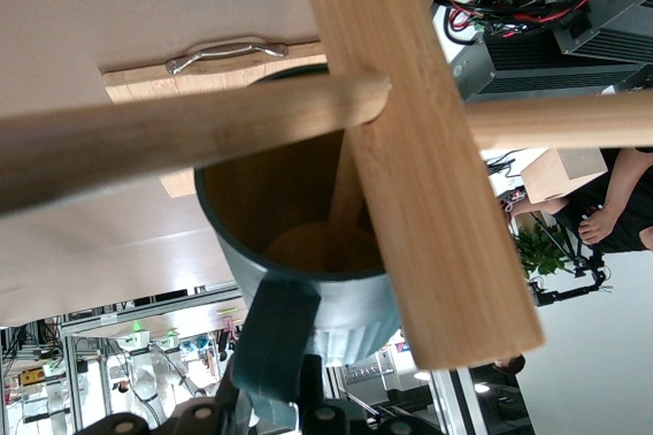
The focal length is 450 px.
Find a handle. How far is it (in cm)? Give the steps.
Location: (274, 343)
Endpoints: (261, 394), (287, 281)
Size in the image = √((287 − 261)² + (394 − 281)²) = 116 px
Actual size ≈ 3.1 cm
Depth = focal length × actual size / size in the image = 450 × 3.1 / 116 = 12.0 cm
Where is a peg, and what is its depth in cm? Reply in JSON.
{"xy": [161, 136], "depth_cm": 6.8}
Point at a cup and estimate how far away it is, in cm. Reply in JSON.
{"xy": [310, 291], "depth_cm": 12.6}
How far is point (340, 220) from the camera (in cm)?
16.4
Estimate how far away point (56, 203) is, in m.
0.064
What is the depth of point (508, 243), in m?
0.091
